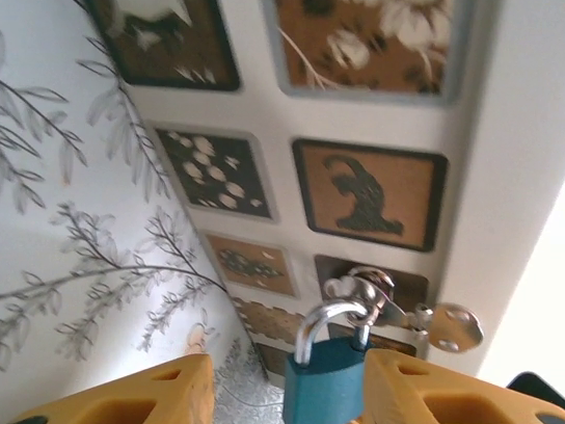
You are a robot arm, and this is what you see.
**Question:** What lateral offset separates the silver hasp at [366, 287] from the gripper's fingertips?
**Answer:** Right 20 millimetres.

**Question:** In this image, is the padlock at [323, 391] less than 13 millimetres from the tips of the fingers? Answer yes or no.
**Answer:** No.

